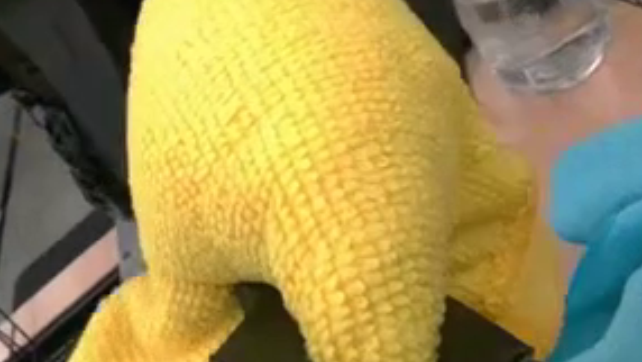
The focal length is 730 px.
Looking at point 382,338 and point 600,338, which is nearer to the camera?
point 382,338

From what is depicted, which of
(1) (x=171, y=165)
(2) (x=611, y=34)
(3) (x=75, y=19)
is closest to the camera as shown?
(1) (x=171, y=165)

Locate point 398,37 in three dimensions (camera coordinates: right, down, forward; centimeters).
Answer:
(1.0, -1.9, 9.9)

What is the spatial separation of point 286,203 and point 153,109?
25 millimetres

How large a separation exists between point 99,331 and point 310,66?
57mm

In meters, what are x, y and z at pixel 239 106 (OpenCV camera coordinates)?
(-0.010, -0.009, 0.090)

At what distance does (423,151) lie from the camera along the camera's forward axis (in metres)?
0.090

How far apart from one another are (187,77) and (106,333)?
46 millimetres

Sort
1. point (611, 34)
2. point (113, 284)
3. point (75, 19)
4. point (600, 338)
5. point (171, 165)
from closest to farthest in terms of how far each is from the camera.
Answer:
1. point (171, 165)
2. point (75, 19)
3. point (600, 338)
4. point (611, 34)
5. point (113, 284)

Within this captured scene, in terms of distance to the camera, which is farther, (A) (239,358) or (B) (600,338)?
(B) (600,338)

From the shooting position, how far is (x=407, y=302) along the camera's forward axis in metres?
0.078

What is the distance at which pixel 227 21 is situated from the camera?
96 mm

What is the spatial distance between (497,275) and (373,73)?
0.042 metres

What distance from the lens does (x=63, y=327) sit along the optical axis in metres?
0.652

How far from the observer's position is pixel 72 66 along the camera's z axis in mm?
131

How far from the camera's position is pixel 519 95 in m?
0.519

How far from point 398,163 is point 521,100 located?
451 mm

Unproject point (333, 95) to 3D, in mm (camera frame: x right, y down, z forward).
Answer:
(1, -10, 89)

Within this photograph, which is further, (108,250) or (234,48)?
(108,250)

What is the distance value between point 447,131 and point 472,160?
0.012 m

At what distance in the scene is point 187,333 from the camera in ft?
0.341

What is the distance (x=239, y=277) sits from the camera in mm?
95

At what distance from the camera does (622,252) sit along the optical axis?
334mm
